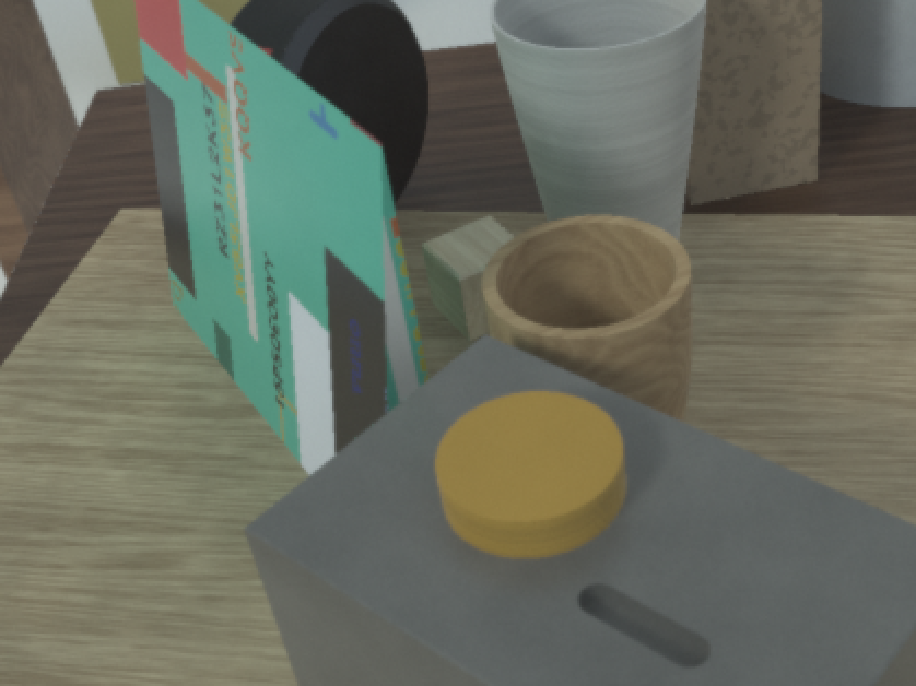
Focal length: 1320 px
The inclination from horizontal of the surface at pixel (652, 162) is 82°.
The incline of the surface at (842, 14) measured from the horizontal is 87°.
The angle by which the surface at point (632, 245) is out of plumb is 0°.
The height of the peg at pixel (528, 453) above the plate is 1 cm.
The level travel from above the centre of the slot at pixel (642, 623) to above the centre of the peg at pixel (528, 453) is 4 cm.
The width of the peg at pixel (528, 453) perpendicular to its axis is 4 cm.
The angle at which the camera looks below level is 38°.
